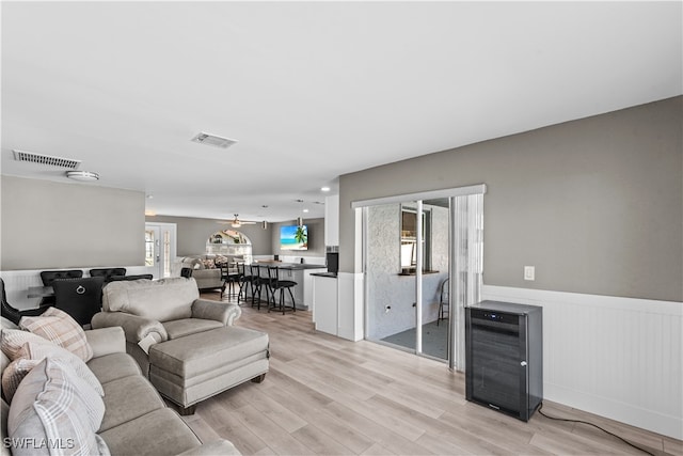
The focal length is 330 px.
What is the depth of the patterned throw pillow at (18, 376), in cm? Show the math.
Edges: (40, 359), (7, 403)
Actual span: about 24.6 cm
Span in pixels = sqrt((40 - 7)^2 + (403 - 359)^2) = 55 px
Distance = focal length * actual span / span in pixels = 330 * 24.6 / 55 = 147.6 cm
